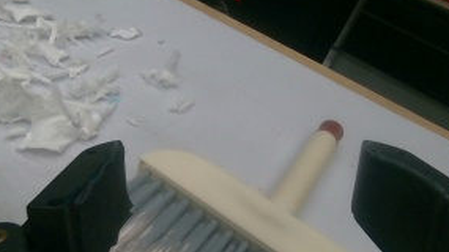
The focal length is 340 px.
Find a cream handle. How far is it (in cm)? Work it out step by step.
Pixel: (301, 177)
Endpoints: (297, 157), (321, 173)
Size in the image = sqrt((321 - 297)^2 + (173 - 157)^2) = 29 px
Real size ≈ 2.2 cm
Distance = focal length * real size / size in the image = 340 * 2.2 / 29 = 25.8 cm
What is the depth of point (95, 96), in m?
0.263
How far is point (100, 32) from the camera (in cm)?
34.8
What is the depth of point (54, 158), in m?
0.204
